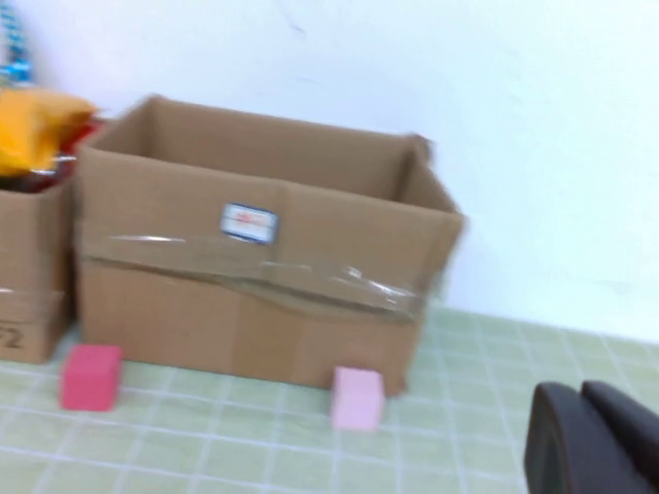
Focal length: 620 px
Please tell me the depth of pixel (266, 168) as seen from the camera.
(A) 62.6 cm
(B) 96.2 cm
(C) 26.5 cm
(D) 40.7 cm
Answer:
A
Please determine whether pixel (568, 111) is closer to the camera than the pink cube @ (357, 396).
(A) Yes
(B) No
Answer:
B
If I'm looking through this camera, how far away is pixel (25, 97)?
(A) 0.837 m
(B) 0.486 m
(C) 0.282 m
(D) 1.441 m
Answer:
B
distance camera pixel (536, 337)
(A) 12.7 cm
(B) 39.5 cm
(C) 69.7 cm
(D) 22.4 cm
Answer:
C
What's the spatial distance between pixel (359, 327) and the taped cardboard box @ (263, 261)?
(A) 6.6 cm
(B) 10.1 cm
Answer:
B
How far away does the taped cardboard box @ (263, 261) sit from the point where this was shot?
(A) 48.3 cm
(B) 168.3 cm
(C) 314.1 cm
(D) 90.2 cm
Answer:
A
